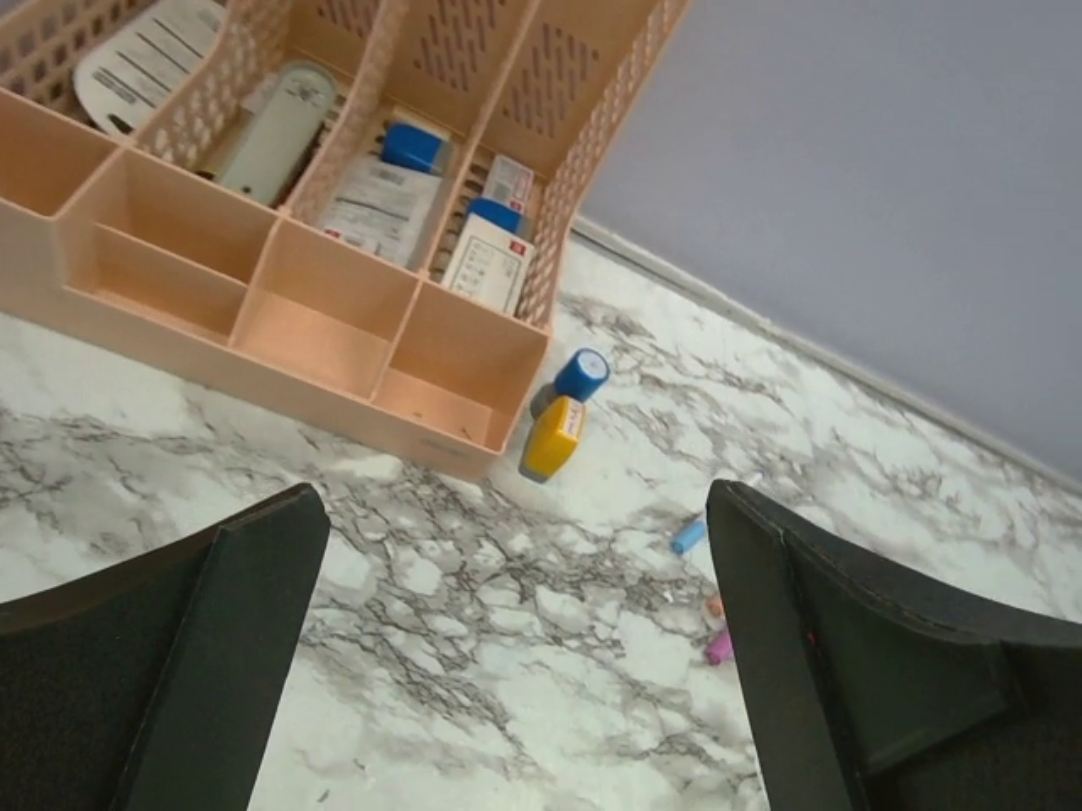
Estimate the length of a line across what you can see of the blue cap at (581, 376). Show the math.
Actual size ≈ 3.5 cm
Edge pixels: (564, 394), (601, 357)
Size in pixels = sqrt((601 - 564)^2 + (394 - 357)^2) = 52 px
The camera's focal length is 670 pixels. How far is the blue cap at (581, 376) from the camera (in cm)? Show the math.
Distance from the camera = focal length * actual size / size in pixels = 670 * 3.5 / 52 = 45.1 cm
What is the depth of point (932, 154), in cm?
53.1
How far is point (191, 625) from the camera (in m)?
0.092
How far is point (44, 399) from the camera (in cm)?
33.7
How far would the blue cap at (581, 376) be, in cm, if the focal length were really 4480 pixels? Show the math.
Distance from the camera = focal length * actual size / size in pixels = 4480 * 3.5 / 52 = 301.5 cm
